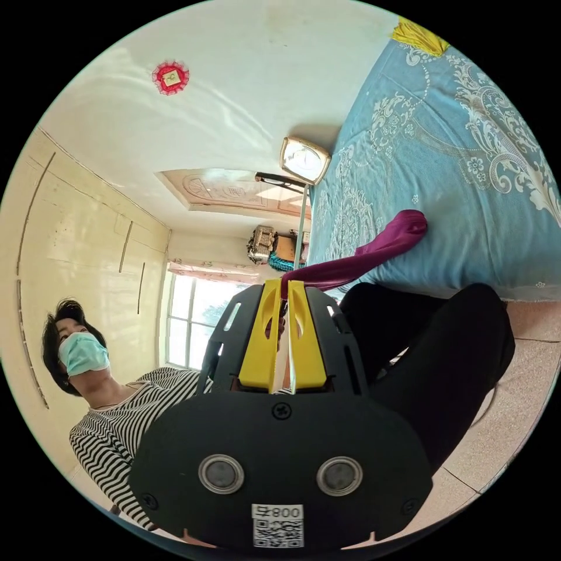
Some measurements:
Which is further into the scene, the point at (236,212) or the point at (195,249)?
point at (195,249)
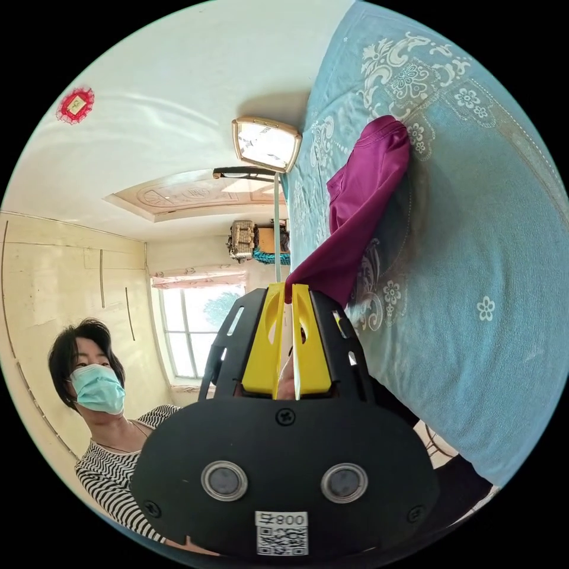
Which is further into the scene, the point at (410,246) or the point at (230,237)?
point at (230,237)
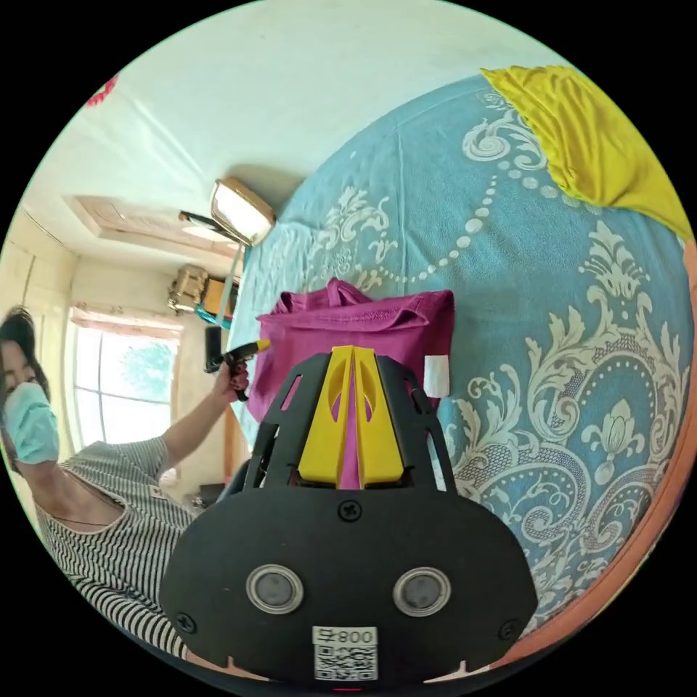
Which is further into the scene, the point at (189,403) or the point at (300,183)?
point at (189,403)
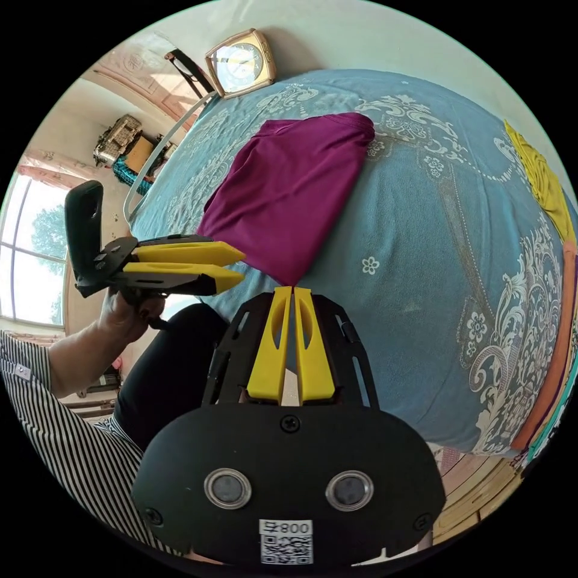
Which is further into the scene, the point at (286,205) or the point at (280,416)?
point at (286,205)
